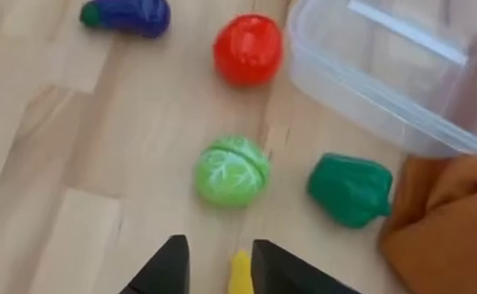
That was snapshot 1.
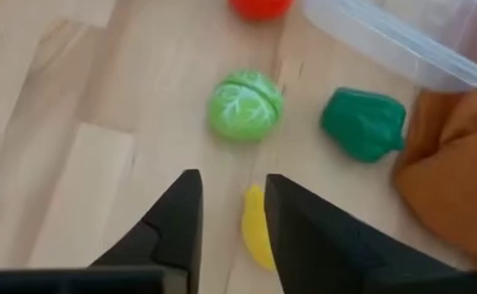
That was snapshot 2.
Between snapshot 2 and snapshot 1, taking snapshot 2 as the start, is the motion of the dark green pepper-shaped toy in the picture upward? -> no
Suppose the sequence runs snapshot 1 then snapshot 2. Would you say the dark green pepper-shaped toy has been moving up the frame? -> yes
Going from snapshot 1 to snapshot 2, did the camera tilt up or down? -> down
